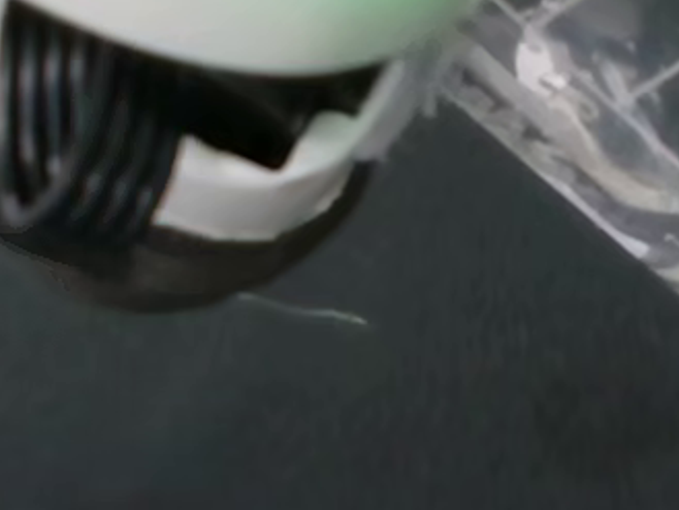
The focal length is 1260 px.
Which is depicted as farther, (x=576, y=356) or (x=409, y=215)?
(x=409, y=215)

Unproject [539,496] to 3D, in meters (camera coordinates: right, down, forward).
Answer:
(0.040, 0.048, 0.249)

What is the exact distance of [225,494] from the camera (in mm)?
280

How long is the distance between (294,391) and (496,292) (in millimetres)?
53

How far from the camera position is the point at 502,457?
26.0 centimetres

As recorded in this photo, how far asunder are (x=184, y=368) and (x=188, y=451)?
1.12 inches

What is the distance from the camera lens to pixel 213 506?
0.913ft

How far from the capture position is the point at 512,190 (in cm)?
32.2

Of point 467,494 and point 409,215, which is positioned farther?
point 409,215

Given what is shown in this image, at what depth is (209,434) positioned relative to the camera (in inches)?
11.64

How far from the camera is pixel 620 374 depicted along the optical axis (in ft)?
0.870

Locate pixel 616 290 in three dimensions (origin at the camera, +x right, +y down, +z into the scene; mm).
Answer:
(62, 8, 283)

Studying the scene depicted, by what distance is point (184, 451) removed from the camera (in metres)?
0.295

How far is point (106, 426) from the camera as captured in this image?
31.1 centimetres

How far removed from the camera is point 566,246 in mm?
299

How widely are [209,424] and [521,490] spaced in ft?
0.271

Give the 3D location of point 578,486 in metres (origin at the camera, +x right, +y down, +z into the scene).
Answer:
(0.047, 0.046, 0.248)

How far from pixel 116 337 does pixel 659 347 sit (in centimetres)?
14.5

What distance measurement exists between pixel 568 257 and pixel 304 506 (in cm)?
8.6

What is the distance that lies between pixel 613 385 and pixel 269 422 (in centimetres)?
8.0

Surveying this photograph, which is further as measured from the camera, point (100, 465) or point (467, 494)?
point (100, 465)
